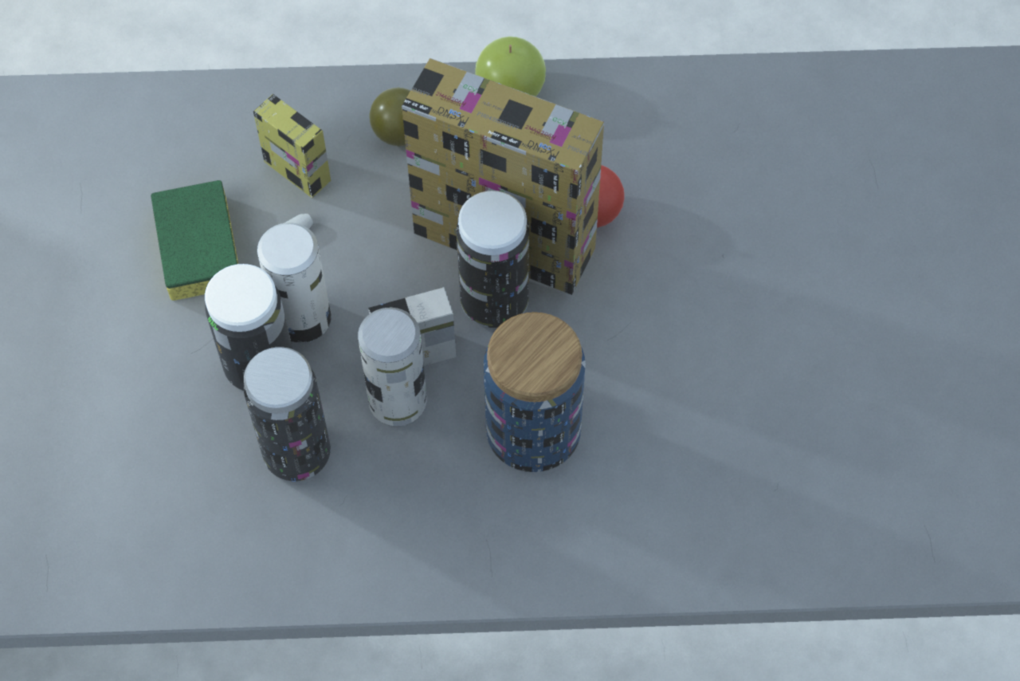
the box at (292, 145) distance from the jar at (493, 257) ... 0.25 m
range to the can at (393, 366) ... 1.56 m
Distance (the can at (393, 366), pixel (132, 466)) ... 0.27 m
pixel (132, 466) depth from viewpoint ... 1.65 m
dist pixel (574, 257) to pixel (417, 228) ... 0.17 m
